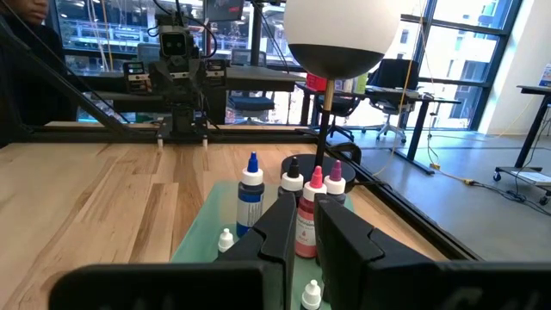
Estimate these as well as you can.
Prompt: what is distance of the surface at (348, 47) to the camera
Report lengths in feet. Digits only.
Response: 1.4

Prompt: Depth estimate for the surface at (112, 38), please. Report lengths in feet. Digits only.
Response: 10.1

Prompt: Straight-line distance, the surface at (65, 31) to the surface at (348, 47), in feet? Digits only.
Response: 12.0

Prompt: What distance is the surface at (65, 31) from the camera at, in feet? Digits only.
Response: 9.7

